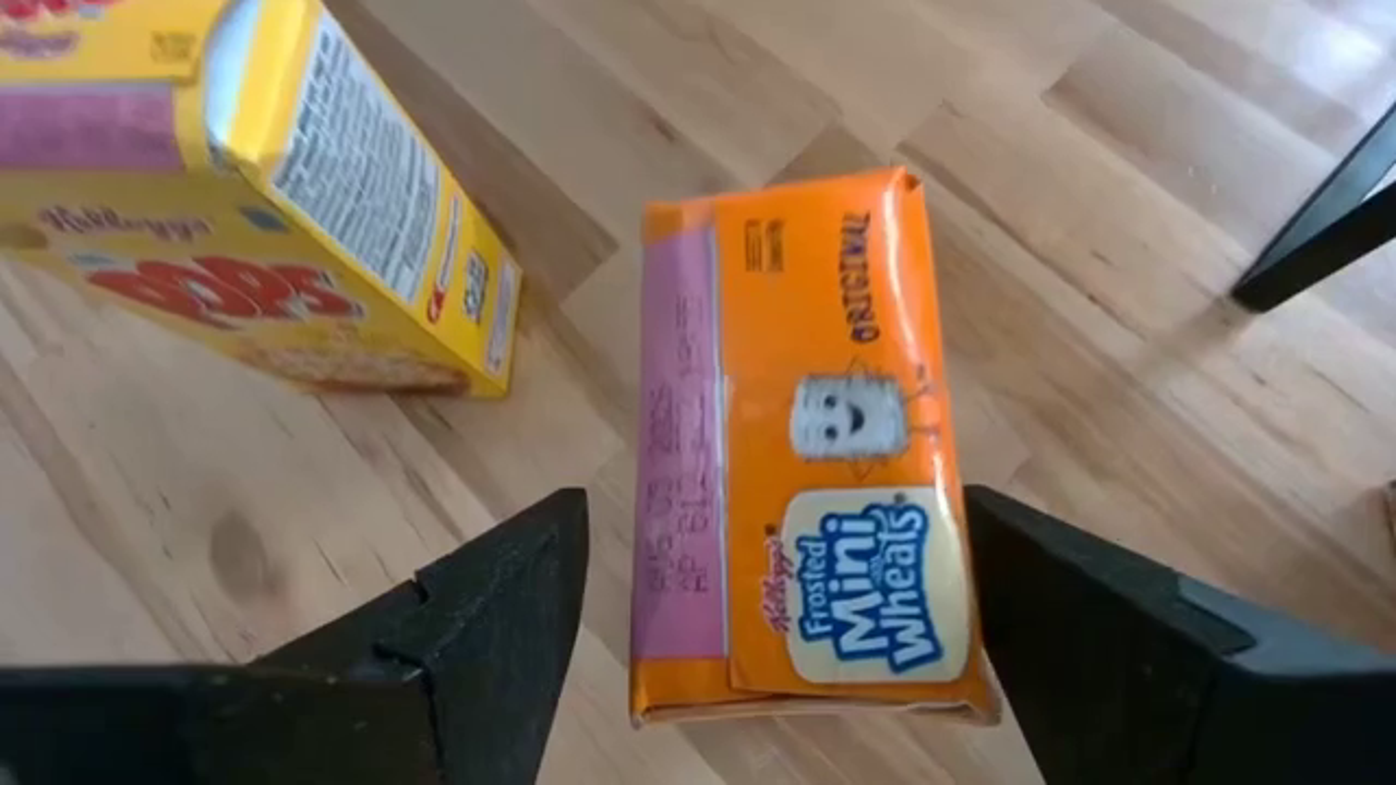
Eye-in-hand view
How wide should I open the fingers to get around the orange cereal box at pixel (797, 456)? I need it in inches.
About 1.6 in
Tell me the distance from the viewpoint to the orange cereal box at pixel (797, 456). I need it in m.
About 0.086 m
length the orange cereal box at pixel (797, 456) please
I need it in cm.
About 6.6 cm
